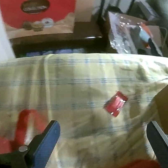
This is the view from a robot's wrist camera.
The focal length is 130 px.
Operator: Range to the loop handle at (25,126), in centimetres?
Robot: approx. 16.8 centimetres
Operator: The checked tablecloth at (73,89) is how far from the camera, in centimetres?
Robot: approx. 21.8 centimetres
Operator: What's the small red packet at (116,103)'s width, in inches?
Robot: approx. 1.0 inches
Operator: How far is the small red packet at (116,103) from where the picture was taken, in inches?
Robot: approx. 8.8 inches
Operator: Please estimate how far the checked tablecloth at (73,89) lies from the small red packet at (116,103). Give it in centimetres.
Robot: approx. 7.8 centimetres
